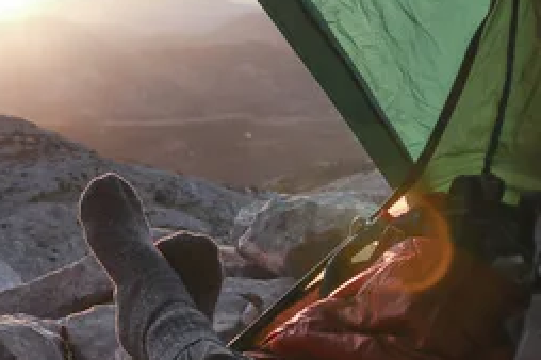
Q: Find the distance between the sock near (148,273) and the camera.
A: 1.94 meters.
